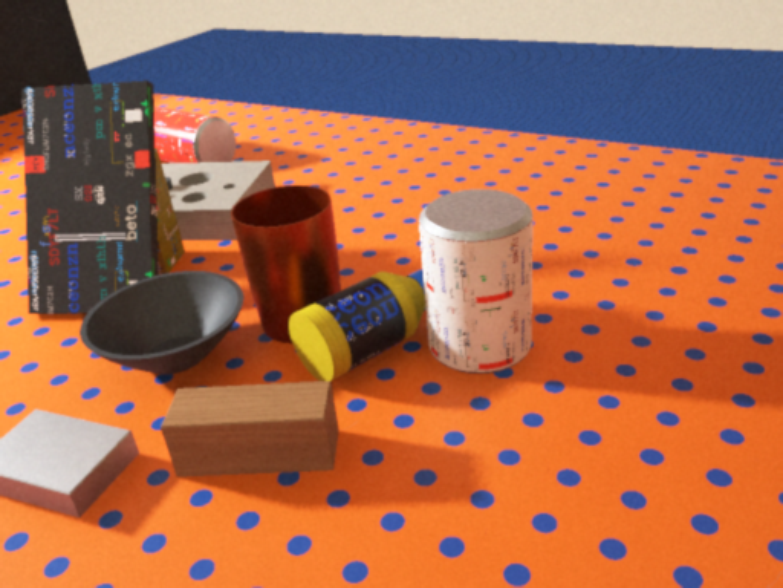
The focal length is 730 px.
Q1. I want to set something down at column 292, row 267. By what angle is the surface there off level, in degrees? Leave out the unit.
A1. 88

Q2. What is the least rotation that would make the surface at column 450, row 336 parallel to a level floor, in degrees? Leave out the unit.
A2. 90

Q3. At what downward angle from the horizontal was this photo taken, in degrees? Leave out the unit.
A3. 31

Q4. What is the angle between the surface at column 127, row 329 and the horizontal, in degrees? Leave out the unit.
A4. 47

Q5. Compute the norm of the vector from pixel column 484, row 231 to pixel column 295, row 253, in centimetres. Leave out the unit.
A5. 14.1

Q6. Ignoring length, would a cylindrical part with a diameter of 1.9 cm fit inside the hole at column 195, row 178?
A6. yes

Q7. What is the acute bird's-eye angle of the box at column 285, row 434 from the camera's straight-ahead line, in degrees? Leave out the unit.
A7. 85

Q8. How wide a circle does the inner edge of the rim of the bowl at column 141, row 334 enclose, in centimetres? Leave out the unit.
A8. 11.0

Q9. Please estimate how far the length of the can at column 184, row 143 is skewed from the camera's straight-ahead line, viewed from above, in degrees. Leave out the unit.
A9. 51

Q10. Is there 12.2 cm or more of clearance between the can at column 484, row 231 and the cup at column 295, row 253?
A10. no

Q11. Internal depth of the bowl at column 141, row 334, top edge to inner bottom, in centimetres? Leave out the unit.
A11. 3.8

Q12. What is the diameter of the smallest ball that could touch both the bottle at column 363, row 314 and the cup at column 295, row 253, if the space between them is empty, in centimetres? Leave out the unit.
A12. 1.0

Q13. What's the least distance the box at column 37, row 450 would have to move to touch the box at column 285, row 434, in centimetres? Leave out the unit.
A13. 3.1

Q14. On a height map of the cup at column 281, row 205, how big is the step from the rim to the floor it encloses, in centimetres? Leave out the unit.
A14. 9.9

